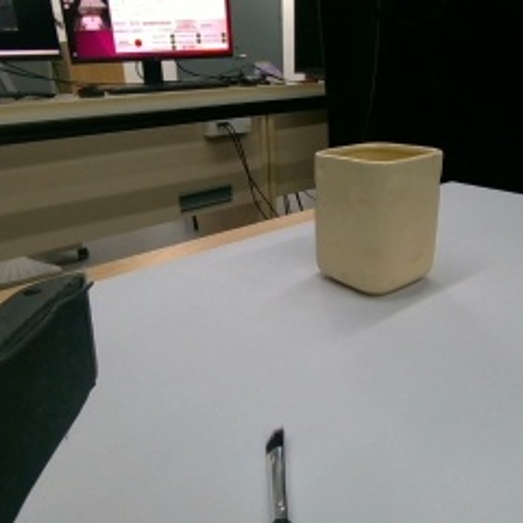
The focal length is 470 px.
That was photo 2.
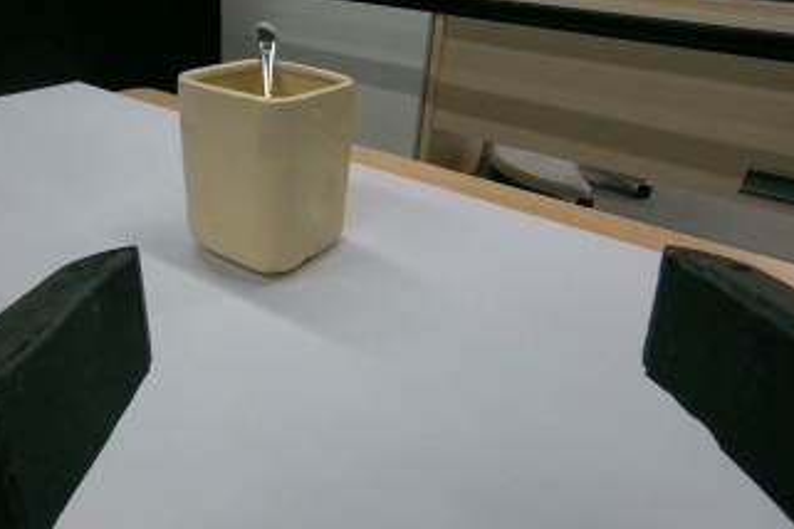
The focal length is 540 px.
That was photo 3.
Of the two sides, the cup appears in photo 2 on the right.
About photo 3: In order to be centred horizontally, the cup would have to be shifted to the right.
